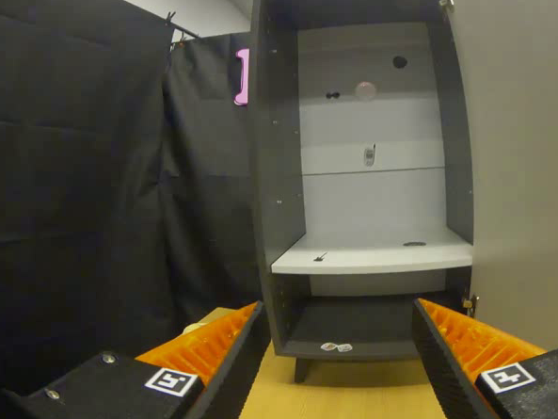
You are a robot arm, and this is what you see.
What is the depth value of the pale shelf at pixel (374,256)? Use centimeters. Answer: Roughly 49.4 centimeters from the viewpoint.
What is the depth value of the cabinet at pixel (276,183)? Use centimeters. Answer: Approximately 54.9 centimeters.
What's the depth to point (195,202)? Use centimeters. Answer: It's 110.1 centimeters away.
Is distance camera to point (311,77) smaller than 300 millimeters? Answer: nope
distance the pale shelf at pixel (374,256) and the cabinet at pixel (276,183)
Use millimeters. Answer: Best guess: 225 millimeters.
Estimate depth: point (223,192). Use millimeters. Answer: 1083 millimeters or so.
